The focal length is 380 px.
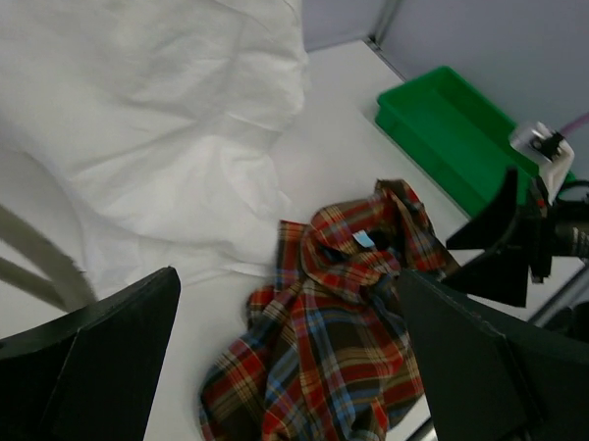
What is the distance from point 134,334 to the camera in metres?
0.106

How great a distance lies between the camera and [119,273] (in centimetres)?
49.9

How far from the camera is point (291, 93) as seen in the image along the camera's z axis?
1.602 feet

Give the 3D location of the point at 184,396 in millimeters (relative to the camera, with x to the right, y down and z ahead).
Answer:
(-135, 215, 460)

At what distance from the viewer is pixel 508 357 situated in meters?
0.074

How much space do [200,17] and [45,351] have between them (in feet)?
1.247

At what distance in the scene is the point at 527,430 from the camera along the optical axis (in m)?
0.070

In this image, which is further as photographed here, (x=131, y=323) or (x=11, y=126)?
(x=11, y=126)

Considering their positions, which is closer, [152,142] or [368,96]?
[152,142]

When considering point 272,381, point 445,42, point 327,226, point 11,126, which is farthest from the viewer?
point 445,42

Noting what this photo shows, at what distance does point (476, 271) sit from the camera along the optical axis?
379 mm

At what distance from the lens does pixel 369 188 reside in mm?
699

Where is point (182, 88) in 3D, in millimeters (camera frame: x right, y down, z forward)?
(-127, -149, 431)

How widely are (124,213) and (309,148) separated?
1.181 feet

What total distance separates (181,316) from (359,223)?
0.892 feet

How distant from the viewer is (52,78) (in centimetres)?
35.4

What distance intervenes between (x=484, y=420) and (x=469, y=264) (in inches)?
12.92

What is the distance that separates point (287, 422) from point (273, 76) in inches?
15.82

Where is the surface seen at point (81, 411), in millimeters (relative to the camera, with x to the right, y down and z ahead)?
(-45, 41, 80)

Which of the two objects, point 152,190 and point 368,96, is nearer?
point 152,190

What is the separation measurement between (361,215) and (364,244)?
44 millimetres

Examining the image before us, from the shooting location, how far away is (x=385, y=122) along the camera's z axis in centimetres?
78.1

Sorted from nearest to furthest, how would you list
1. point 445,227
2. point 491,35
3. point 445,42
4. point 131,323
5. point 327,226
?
1. point 131,323
2. point 327,226
3. point 445,227
4. point 491,35
5. point 445,42
